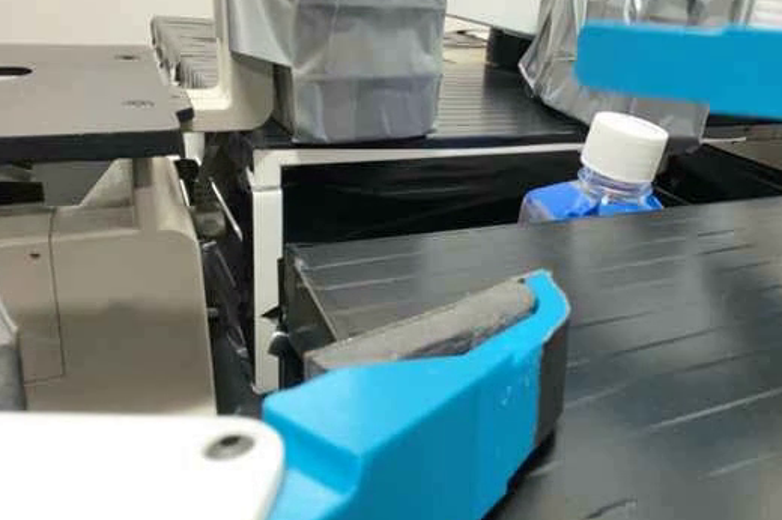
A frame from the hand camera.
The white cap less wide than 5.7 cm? Yes
